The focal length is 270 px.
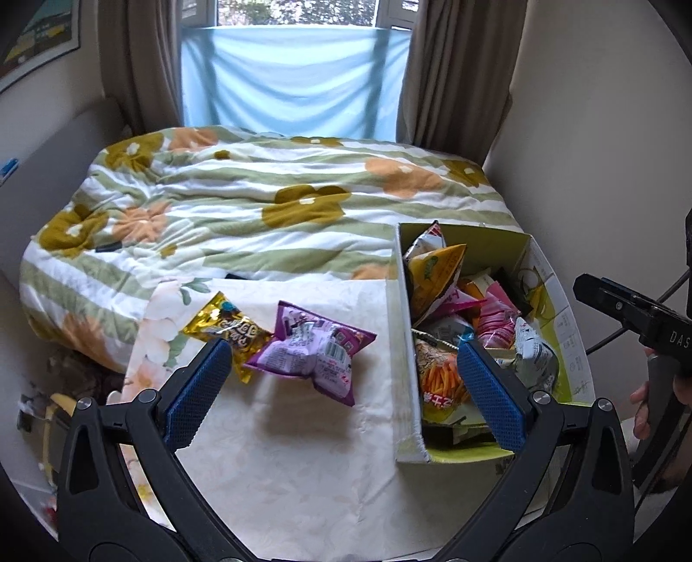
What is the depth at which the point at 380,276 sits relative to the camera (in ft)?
2.261

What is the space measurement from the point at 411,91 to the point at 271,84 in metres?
0.687

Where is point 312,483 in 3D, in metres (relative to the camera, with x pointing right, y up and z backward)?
(-0.041, -0.265, -0.241)

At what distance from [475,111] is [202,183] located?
1307 mm

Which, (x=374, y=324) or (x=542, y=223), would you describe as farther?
(x=542, y=223)

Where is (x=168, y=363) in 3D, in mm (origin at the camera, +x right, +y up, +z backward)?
(-265, -147, -314)

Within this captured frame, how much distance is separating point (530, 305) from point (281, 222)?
674 mm

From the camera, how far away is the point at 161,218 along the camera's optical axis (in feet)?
2.520

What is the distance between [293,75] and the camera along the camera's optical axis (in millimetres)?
1058

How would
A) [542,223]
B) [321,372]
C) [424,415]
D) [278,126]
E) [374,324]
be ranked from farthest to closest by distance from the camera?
1. [278,126]
2. [542,223]
3. [374,324]
4. [321,372]
5. [424,415]

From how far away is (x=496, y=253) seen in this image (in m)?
0.395

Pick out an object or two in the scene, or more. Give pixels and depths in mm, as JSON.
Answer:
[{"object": "white table", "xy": [302, 475], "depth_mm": 247}, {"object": "crinkled purple snack bag", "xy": [318, 352], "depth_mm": 280}]

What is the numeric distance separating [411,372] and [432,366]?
0.030 metres

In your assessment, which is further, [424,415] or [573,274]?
[573,274]

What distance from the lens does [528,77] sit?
758mm

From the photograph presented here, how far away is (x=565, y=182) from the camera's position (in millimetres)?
695

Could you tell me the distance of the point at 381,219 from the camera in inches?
32.48

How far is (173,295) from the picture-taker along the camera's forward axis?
38.9 cm
